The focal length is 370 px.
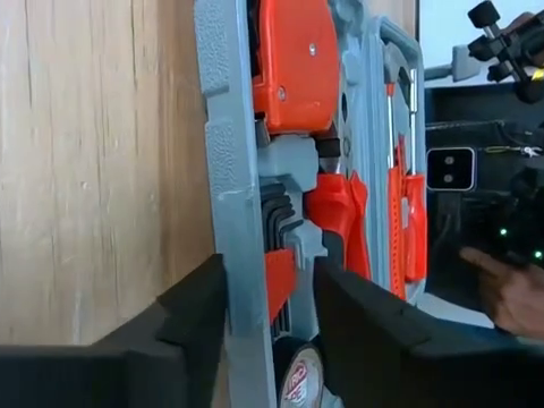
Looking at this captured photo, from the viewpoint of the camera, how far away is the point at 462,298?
0.416m

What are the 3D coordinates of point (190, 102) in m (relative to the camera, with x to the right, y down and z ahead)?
(-0.028, -0.035, 0.123)

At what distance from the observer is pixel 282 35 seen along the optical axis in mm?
107

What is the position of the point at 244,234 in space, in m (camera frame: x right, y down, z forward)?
(-0.008, 0.008, 0.097)

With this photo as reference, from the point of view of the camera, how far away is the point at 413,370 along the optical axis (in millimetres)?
58

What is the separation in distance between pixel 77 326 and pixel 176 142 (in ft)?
0.203

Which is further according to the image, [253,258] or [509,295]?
[509,295]

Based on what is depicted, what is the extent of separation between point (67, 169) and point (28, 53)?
0.028m

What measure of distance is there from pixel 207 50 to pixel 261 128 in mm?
26

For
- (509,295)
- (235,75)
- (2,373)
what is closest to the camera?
(2,373)

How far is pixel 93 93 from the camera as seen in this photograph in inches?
3.67

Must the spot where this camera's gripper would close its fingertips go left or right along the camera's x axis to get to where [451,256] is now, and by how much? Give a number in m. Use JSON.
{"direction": "right", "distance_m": 0.193}

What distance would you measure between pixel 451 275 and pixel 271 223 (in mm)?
370

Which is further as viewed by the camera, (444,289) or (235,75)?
(444,289)

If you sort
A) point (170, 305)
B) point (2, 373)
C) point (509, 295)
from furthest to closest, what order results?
point (509, 295), point (170, 305), point (2, 373)

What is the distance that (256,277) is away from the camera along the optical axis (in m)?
0.096

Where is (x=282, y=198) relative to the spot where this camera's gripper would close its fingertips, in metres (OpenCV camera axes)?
(0.003, -0.022, 0.010)

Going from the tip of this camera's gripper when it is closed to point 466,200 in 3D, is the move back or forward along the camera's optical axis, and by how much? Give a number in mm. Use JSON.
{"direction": "forward", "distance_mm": 284}

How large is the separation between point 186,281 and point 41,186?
41 mm

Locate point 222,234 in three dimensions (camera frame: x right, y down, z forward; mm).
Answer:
(-14, 8, 99)

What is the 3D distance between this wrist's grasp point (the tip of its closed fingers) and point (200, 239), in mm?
32

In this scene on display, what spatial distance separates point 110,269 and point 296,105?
0.237 ft

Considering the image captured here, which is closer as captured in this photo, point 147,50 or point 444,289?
point 147,50

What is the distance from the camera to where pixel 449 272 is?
41.7 centimetres

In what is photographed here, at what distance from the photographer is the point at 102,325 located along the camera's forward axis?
0.096 m

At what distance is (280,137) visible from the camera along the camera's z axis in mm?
116

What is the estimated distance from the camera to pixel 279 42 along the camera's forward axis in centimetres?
10.6
